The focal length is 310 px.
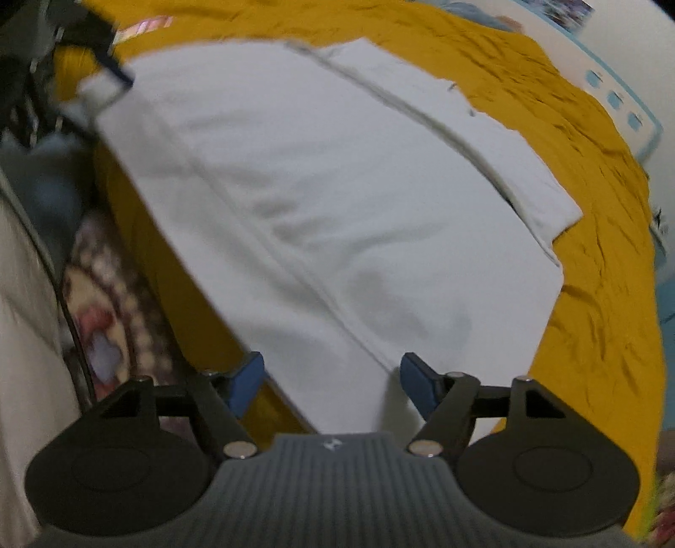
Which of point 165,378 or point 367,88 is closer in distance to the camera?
point 165,378

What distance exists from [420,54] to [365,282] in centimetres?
75.8

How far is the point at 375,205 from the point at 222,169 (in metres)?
0.11

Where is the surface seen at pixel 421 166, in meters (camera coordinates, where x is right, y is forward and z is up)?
(0.086, 0.283, 0.114)

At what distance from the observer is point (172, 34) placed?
0.33 meters

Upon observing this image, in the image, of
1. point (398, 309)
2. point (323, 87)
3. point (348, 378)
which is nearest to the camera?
point (348, 378)

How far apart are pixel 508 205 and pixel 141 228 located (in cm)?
37.4

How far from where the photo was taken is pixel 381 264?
0.644 ft

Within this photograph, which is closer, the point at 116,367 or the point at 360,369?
the point at 360,369

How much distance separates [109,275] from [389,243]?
270 millimetres

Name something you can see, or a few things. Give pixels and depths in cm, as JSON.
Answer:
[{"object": "neckline", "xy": [457, 98], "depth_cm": 50.6}]

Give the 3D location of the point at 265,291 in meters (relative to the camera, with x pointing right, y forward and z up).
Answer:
(-0.037, 0.173, -0.004)

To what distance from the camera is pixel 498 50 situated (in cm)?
102.0

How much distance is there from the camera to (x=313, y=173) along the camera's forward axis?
0.22m

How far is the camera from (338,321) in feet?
0.56

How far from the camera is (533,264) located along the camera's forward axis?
25.6 centimetres

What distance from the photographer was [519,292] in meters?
0.22

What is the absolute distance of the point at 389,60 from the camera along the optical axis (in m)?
0.49
